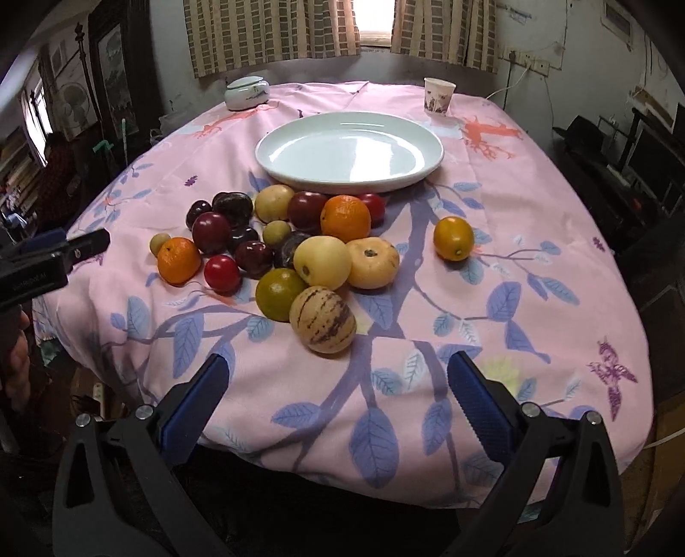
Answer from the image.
Q1. Estimate depth: the surface at (478, 477). Measure in cm. Number only.
A1. 10.4

Q2. I want to know how far the surface at (546, 327) is from the camera. Measure in cm. Number only.
A2. 16.3

Q3. Length of the straight line joining the surface at (478, 477) and the surface at (144, 290) in cm? Number only.
A3. 30.5

Q4. Tell me the distance from the viewpoint to the surface at (442, 251). Measure in cm. Number only.
A4. 20.8

